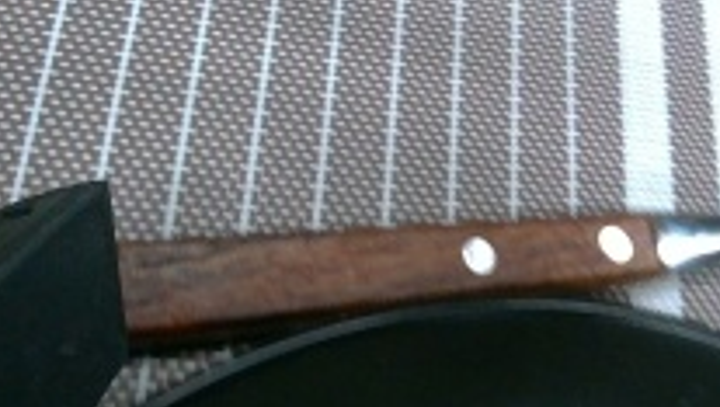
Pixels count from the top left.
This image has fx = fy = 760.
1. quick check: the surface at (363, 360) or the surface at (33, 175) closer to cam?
the surface at (363, 360)
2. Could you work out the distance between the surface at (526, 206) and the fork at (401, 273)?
1.4 inches
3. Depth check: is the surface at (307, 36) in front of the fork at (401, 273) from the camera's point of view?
no
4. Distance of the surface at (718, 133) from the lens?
6.4 inches
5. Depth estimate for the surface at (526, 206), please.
5.9 inches
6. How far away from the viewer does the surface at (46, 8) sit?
5.7 inches
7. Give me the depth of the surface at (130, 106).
5.6 inches
